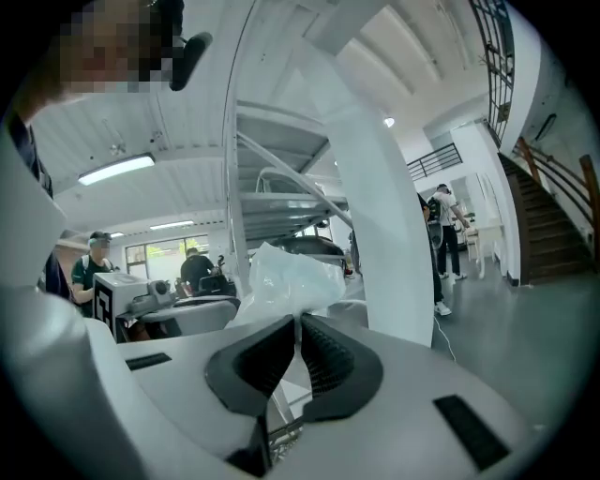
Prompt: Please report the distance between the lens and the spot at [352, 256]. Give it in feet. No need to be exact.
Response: 2 ft

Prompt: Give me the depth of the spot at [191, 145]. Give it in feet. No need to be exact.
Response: 4 ft

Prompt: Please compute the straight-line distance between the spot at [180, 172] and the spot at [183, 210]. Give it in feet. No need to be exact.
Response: 4 ft

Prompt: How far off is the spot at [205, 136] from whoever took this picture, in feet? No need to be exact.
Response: 4 ft

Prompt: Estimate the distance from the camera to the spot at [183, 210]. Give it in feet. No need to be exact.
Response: 9 ft

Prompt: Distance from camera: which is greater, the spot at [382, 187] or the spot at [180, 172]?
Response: the spot at [180, 172]

